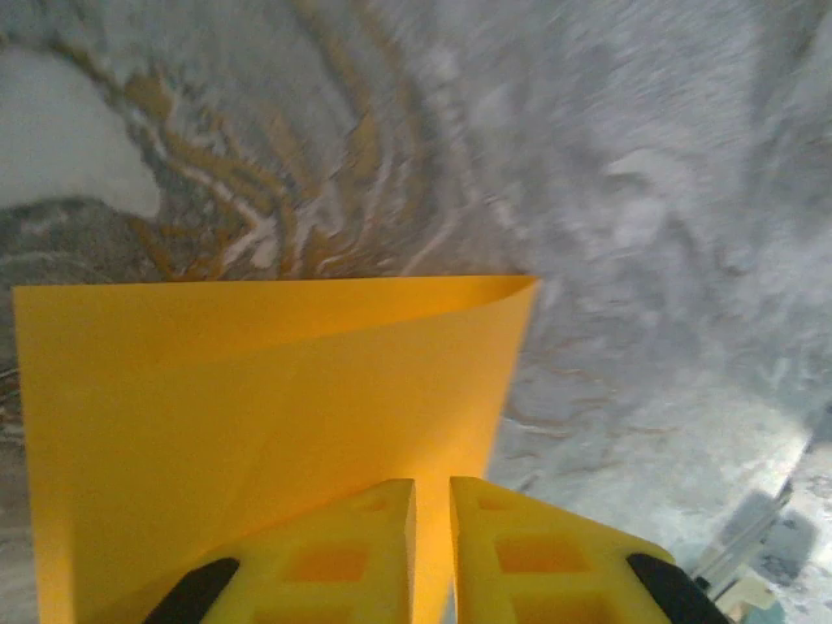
| tip-to-orange sheet at (261, 416) offset | 0.03 m left, 0.02 m up and 0.00 m forward |
